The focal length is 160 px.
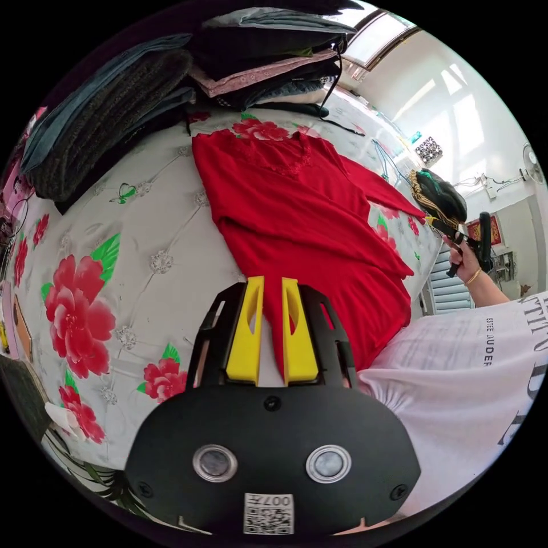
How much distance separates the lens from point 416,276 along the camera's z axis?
1.254ft

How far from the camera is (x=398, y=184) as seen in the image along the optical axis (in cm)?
47.8

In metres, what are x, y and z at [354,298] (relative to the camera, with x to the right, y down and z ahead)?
(0.144, 0.036, 0.273)

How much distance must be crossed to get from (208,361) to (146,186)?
305 mm

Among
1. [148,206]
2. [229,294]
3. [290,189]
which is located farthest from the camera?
[290,189]

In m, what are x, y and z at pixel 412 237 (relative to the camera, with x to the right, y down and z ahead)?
(0.465, -0.139, 0.416)

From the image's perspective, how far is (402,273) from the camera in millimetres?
313

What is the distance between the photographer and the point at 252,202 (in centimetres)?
24.1

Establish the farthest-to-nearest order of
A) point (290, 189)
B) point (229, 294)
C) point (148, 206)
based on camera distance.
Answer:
1. point (290, 189)
2. point (148, 206)
3. point (229, 294)

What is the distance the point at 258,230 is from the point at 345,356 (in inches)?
8.11

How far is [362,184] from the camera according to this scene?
0.37 metres

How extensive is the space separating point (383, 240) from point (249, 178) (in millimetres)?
345

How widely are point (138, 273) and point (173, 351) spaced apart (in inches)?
4.67

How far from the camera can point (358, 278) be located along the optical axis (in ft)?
0.93

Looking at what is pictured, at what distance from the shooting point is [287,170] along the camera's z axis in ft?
0.92

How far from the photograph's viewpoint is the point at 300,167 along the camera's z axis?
0.968ft

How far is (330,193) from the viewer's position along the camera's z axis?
0.30m

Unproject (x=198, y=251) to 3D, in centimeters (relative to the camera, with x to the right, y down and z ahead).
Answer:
(-10.9, -3.9, 21.1)

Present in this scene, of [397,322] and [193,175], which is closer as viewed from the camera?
[193,175]

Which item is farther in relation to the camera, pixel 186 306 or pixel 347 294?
pixel 347 294

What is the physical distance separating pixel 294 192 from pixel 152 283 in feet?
0.90

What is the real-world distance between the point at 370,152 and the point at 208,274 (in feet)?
2.47

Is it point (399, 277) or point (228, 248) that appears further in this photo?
point (399, 277)
